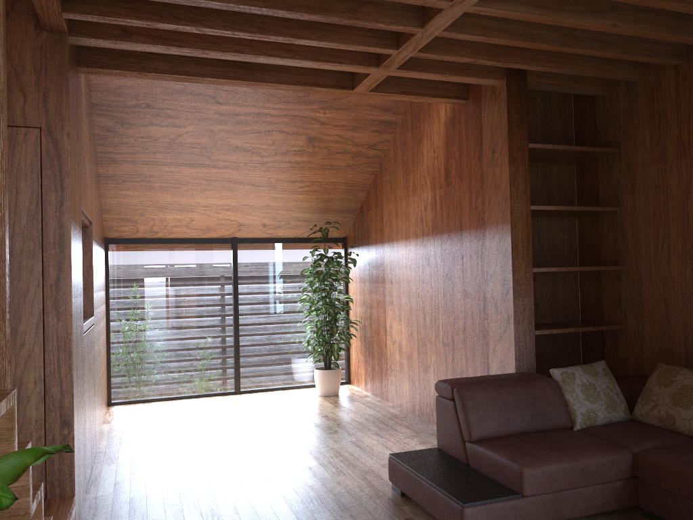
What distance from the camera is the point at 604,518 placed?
2751 millimetres

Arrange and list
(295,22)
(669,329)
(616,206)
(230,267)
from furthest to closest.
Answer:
(230,267) > (616,206) > (669,329) > (295,22)

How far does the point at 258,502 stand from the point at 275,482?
303 millimetres

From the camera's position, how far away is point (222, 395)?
5908 millimetres

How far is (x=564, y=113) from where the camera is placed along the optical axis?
4252mm

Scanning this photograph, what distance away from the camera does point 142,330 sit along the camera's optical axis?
5.69 meters

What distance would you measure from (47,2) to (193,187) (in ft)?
9.24

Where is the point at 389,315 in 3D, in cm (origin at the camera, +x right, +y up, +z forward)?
(29, -46, 534)

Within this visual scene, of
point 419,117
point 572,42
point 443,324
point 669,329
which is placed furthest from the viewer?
point 419,117

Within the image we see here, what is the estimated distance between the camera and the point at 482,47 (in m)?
3.26

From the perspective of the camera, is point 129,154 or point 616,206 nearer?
point 616,206

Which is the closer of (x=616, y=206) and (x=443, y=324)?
(x=616, y=206)

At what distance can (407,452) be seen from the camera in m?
3.22

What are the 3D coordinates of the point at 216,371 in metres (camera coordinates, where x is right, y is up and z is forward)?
(-1.38, -1.06, 5.92)

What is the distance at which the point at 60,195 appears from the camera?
274cm

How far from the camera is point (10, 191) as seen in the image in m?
2.67

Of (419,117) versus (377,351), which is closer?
(419,117)

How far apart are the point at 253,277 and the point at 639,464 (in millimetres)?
4141

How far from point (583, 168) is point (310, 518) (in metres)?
2.93

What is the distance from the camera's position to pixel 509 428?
3034 millimetres

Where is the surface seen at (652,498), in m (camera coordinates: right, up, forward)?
(1.32, -1.05, 2.68)

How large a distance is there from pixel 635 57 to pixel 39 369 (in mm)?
3399

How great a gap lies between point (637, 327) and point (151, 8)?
327 centimetres
